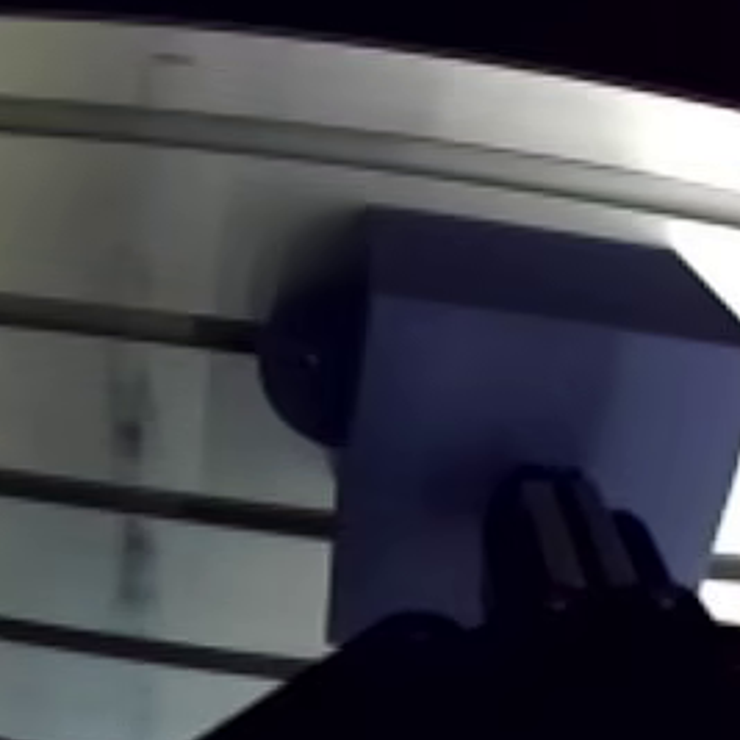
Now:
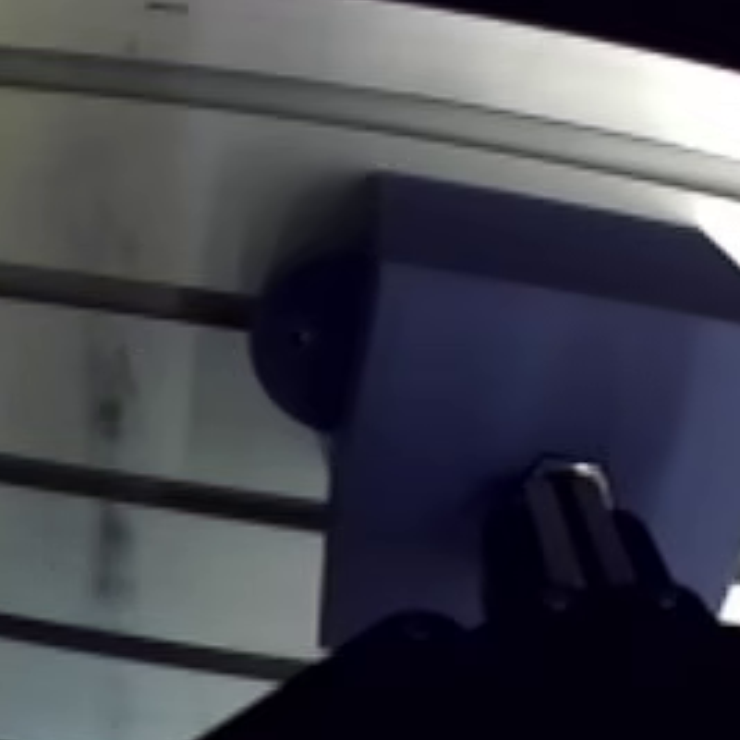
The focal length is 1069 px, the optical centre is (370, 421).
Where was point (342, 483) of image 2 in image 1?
[347, 494]
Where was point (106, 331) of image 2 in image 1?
[126, 357]
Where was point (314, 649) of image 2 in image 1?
[322, 650]
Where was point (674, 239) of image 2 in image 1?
[646, 261]
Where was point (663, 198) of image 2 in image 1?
[639, 222]
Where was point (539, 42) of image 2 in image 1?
[518, 82]
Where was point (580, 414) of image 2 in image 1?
[562, 427]
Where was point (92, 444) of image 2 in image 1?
[116, 463]
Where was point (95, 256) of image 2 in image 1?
[114, 289]
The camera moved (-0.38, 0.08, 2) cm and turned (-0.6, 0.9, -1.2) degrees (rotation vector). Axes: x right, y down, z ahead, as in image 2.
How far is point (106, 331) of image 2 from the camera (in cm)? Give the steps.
Match in image 1: (126, 357)
Lens distortion: small
With the camera's turn undone = (126, 357) rotated by (0.6, -0.9, 1.2) degrees = (110, 340)
Parallax in y = 340 − 331 = 9 px, too small to triangulate
Estimated depth ≈ 24.2 cm
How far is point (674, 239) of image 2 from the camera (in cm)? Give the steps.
Match in image 1: (646, 261)
Lens distortion: too large to triangulate
Estimated depth ≈ 21.4 cm
